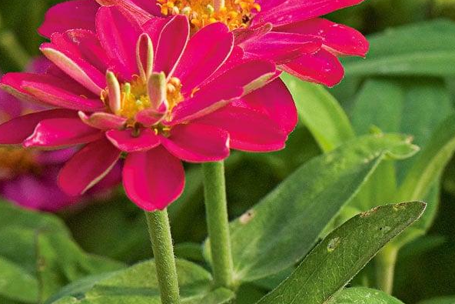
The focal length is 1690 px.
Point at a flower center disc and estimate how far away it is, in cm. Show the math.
Position in the image: (212, 2)
Endpoints: (157, 0), (260, 5)
Span in the image = sqrt((260 - 157)^2 + (5 - 0)^2) = 103 px
Actual span: about 1.9 cm
Distance = focal length * actual span / span in the image = 1690 * 1.9 / 103 = 31.2 cm
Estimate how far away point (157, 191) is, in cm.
27.4
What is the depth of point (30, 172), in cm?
49.3
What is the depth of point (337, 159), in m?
0.35
